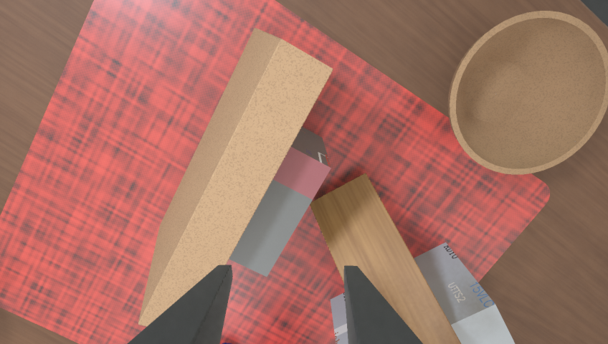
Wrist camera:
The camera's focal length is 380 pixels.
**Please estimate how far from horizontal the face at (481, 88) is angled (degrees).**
0

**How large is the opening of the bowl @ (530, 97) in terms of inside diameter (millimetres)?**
95

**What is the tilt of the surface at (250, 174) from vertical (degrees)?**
76

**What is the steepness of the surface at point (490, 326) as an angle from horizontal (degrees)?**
0

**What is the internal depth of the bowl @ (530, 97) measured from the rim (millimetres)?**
45

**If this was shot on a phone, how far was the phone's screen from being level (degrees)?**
17

